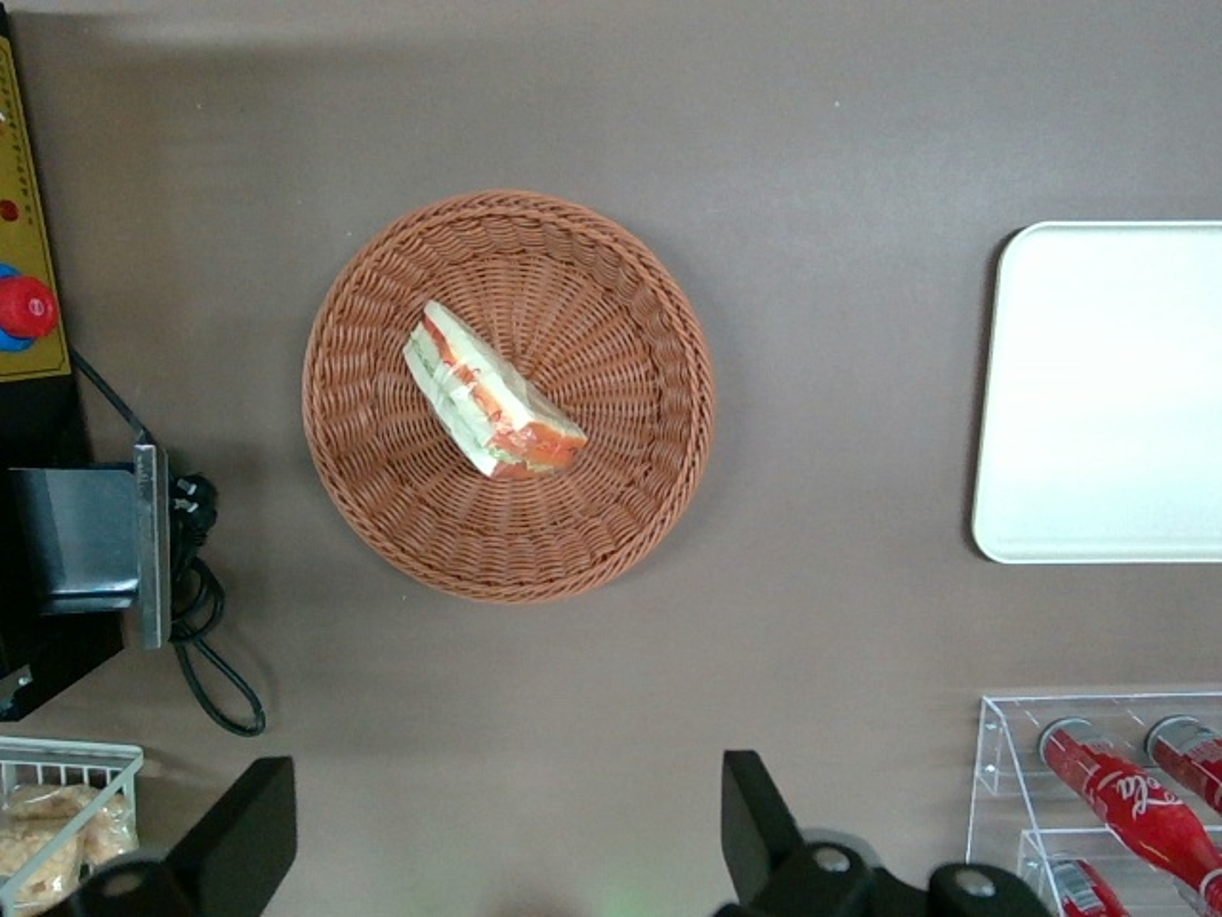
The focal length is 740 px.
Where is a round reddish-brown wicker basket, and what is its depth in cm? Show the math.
Position in the image: (632, 287)
Edge pixels: (302, 397), (715, 397)
Size in pixels = 715 - 302 = 413 px
Actual size ≈ 29.1 cm
Distance = focal length * actual size / size in pixels = 740 * 29.1 / 413 = 52.1 cm
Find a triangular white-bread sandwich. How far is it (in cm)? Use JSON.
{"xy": [489, 394], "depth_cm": 46.7}
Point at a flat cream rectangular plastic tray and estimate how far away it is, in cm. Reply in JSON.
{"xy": [1108, 383], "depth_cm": 57.4}
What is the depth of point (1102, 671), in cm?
63.0
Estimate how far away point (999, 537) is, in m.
0.60
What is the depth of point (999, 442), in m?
0.58
